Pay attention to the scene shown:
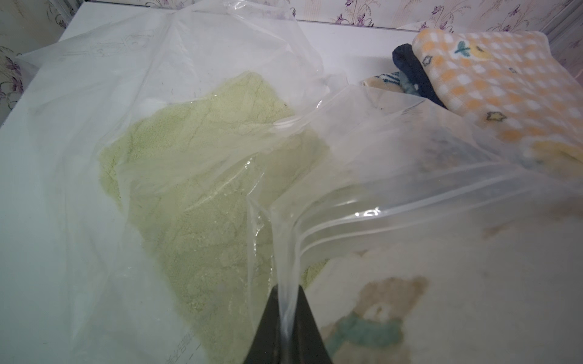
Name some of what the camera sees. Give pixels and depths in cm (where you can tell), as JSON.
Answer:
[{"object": "cream blanket", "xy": [410, 300]}, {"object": "vacuum bag", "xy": [157, 78], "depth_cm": 34.1}]

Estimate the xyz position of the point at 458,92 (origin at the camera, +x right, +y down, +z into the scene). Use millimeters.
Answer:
(210, -100, 252)

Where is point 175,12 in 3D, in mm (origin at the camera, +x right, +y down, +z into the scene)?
(-240, -330, 430)

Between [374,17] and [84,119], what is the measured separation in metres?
0.631

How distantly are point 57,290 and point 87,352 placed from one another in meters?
0.068

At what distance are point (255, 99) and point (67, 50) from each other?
0.345 m

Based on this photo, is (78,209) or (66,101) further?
(66,101)

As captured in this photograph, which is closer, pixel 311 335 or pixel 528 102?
pixel 311 335

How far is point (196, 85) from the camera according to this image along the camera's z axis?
337mm

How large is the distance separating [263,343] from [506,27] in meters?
0.891

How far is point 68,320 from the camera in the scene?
0.200 metres

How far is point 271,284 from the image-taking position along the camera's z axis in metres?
0.194

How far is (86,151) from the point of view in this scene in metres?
0.275

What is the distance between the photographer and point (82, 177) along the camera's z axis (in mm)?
259

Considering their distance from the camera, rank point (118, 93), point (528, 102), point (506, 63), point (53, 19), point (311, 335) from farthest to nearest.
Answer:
point (53, 19), point (118, 93), point (506, 63), point (528, 102), point (311, 335)

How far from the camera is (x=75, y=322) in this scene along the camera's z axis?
0.200 metres

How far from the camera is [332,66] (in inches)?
16.07

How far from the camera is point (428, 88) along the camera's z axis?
29.5cm
